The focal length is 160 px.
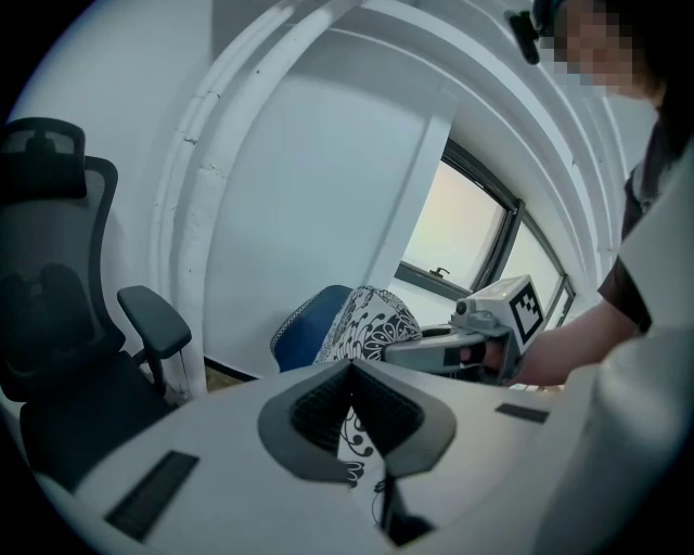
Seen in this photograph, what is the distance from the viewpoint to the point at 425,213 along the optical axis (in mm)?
888

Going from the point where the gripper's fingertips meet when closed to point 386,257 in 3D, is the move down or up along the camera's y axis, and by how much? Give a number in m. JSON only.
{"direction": "up", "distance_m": 0.129}

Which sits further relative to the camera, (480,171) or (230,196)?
(480,171)

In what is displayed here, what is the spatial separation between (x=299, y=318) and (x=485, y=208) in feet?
4.293

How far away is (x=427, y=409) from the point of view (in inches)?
1.99

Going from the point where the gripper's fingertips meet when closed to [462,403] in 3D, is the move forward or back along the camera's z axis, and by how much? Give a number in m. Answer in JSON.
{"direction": "back", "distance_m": 0.062}

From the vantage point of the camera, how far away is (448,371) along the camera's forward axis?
13.5cm

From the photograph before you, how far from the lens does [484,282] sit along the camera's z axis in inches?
38.70

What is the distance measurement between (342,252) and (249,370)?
77.6cm

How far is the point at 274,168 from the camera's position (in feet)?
1.584

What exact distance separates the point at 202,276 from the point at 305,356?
0.393 m

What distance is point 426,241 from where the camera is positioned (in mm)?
941

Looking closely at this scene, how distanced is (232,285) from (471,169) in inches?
55.42

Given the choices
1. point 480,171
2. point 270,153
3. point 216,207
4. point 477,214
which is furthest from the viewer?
point 477,214

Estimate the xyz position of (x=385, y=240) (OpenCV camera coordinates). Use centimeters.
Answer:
(13.5, -13.6, 57.4)

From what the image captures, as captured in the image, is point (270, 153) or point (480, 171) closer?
point (270, 153)

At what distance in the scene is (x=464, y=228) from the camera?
926 mm

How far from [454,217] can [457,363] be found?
42.00 inches

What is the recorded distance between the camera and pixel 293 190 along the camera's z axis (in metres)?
0.513

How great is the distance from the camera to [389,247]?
58.1 centimetres

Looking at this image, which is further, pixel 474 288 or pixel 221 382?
pixel 474 288

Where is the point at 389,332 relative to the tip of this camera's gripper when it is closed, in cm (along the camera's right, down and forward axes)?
(3.7, 0.5, 5.8)

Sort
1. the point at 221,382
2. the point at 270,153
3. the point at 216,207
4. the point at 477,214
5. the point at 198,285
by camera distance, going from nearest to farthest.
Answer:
1. the point at 216,207
2. the point at 198,285
3. the point at 270,153
4. the point at 221,382
5. the point at 477,214

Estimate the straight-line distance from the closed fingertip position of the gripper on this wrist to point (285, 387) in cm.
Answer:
5.7

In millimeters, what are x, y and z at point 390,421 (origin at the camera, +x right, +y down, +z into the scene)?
(22, 74, 67)

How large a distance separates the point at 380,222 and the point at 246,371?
0.971m

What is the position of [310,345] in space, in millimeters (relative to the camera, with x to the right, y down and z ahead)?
(-104, 187, 429)
